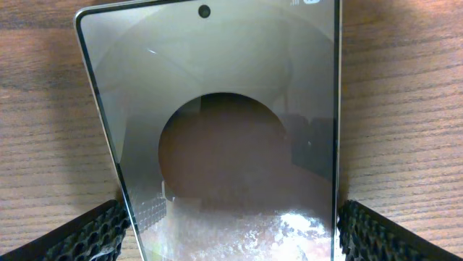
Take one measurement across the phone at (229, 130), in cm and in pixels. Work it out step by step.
Real size: about 7.7 cm
Opposite edges: (104, 130), (338, 130)
Apparent size = 338 - 104 = 234 px
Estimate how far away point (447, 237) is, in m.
0.10
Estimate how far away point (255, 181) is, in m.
0.08
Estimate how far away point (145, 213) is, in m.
0.09
